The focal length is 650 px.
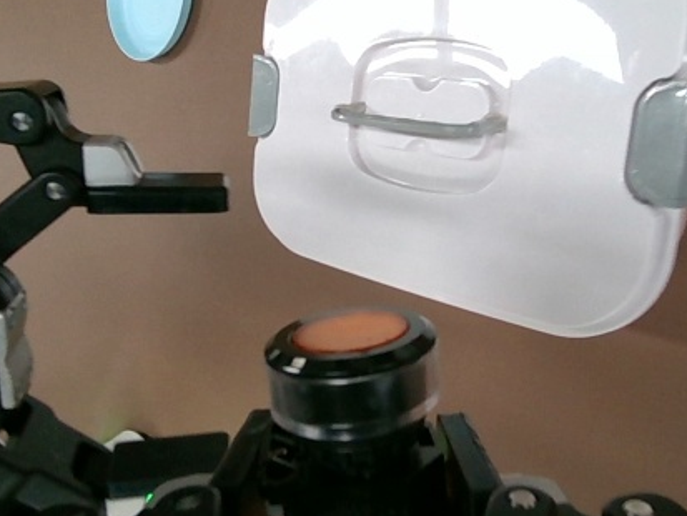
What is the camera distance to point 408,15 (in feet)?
1.353

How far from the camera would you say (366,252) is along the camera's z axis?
18.35 inches

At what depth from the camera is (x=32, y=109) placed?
240mm

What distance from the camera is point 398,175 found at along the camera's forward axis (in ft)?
1.436

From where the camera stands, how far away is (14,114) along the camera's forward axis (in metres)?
0.242

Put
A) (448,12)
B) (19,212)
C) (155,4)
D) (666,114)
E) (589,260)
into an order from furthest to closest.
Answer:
(155,4), (448,12), (589,260), (666,114), (19,212)

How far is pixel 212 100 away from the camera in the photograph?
80.8 cm

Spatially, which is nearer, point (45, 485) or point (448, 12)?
point (45, 485)

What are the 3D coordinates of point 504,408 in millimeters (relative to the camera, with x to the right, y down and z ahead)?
(146, 135, 579)

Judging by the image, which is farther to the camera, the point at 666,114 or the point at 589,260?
the point at 589,260

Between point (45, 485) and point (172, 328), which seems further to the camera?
point (172, 328)

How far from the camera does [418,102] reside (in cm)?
41.7

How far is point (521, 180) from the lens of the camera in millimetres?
373

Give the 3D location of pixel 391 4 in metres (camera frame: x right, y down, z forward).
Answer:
(0.032, -0.170, 0.419)

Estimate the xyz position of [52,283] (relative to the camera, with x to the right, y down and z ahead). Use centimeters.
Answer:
(-50.1, 4.2, 116.8)

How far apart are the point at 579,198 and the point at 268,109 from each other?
0.857ft

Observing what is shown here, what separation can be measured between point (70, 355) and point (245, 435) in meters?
1.102

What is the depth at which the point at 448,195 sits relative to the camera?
411 mm

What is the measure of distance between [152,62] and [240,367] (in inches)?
16.86

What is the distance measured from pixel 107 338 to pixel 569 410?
0.763m

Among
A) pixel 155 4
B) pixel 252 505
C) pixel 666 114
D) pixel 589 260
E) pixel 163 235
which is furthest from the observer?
pixel 163 235

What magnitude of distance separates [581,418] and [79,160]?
17.43 inches

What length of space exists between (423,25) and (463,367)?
1.068 ft
